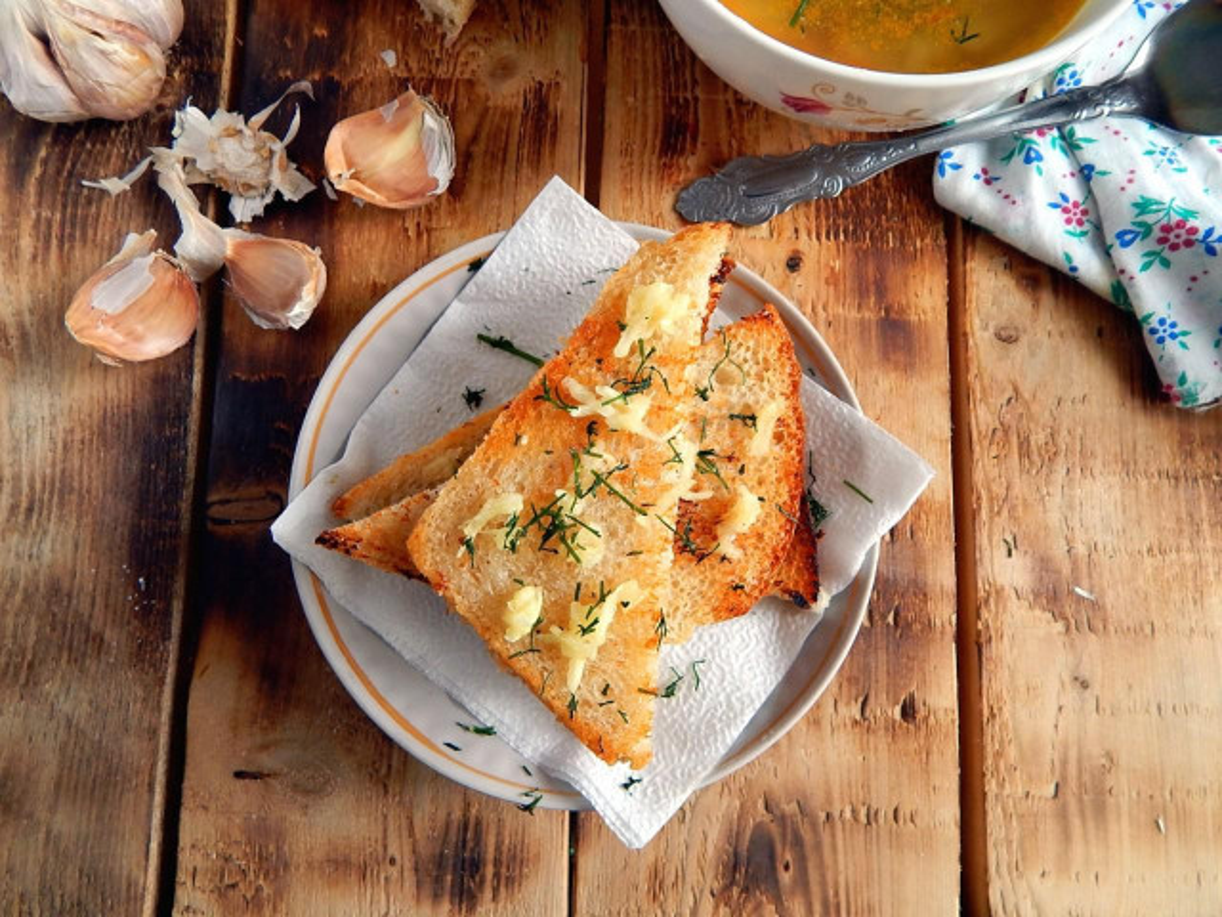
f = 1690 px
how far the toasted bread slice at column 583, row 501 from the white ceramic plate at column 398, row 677 Approx. 7.8 centimeters
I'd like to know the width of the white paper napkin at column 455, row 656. Approx. 14.0 centimeters
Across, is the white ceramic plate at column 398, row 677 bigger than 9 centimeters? Yes
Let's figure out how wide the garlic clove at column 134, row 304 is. Approx. 3.2 centimeters
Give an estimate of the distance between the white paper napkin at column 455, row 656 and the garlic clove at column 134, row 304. Approx. 14.0 centimeters
